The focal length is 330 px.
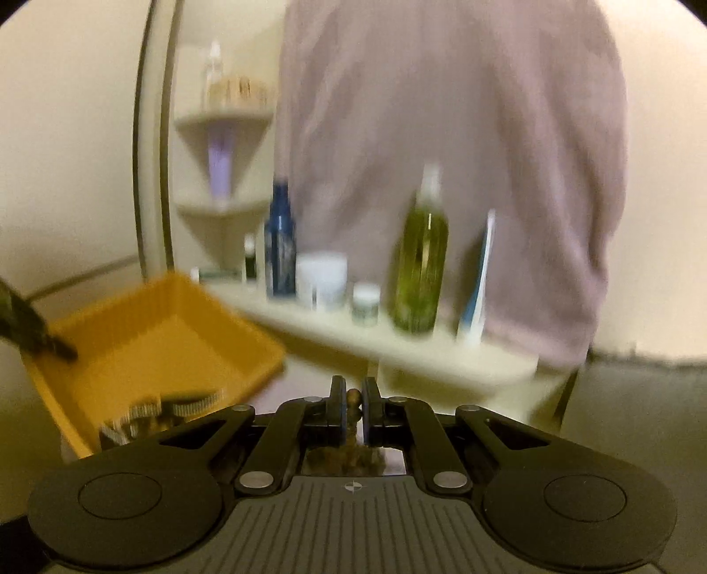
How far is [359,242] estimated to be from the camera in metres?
0.413

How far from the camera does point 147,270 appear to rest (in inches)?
24.87

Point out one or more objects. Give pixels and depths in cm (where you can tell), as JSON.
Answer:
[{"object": "tray", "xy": [150, 335], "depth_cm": 40.5}, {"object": "brown bead strand", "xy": [352, 394]}]

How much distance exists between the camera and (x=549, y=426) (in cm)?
36.7

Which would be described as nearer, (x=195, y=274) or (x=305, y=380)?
(x=305, y=380)

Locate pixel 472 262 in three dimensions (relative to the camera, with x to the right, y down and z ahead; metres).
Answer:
(0.135, -0.045, 0.355)

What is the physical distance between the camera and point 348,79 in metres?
0.344

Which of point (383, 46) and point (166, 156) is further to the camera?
point (166, 156)

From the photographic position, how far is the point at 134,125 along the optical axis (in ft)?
1.610

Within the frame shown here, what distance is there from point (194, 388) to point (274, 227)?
0.231 metres

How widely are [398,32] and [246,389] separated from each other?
0.454m

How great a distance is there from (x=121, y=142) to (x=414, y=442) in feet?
2.356

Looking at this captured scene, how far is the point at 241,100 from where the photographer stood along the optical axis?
36.0 cm

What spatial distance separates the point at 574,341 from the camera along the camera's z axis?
320 millimetres

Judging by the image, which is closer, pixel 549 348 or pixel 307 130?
pixel 549 348

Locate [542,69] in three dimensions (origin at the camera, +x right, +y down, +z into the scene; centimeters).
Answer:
(20.0, -24.5, 23.8)

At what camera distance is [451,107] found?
0.303 m

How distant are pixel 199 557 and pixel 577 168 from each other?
386 mm
